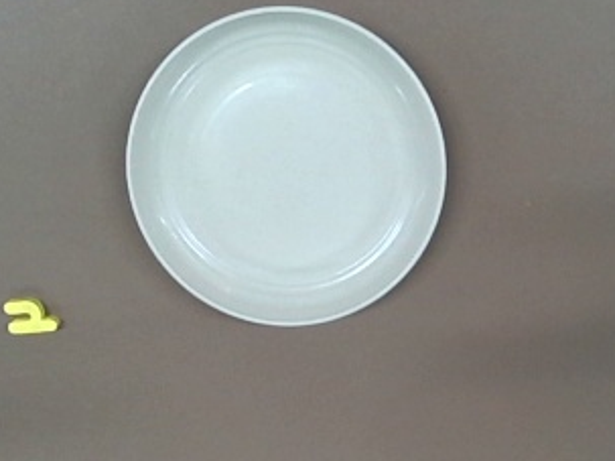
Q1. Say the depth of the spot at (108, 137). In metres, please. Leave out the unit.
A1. 0.519

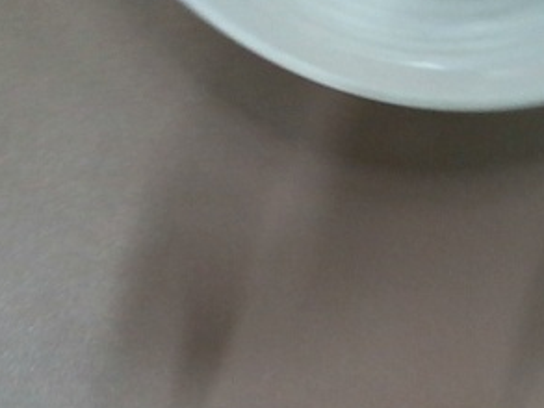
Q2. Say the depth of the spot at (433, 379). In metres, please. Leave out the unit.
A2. 0.204

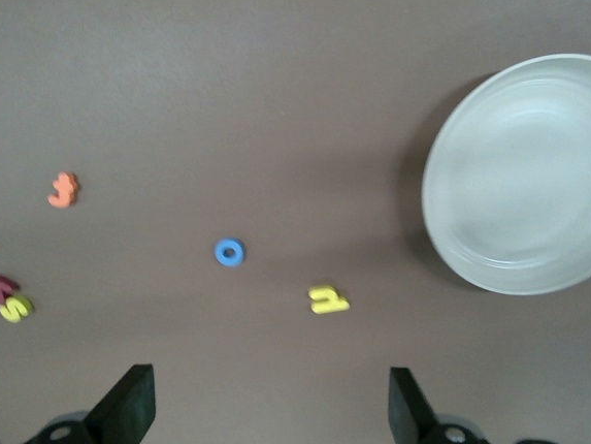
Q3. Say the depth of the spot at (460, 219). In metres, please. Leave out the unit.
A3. 0.347

